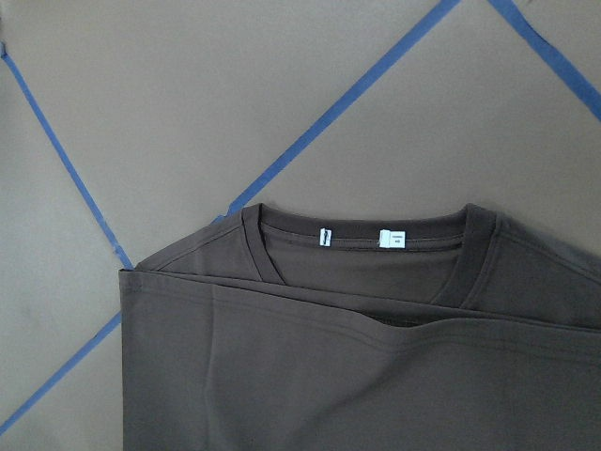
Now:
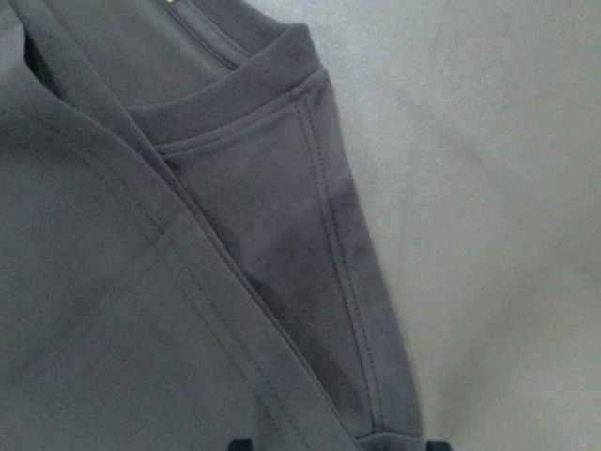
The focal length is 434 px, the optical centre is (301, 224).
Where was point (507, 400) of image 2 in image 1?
out of view
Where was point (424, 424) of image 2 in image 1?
out of view
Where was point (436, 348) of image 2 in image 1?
out of view
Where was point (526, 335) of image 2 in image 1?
out of view
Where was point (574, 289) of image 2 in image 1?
out of view
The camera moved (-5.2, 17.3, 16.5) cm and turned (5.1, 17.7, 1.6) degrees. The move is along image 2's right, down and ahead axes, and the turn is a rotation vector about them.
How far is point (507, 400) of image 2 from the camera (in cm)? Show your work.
In image 1: out of view, so can't triangulate
Depth ≈ 15.0 cm
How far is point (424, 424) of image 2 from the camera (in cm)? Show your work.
In image 1: out of view, so can't triangulate
Depth ≈ 15.4 cm
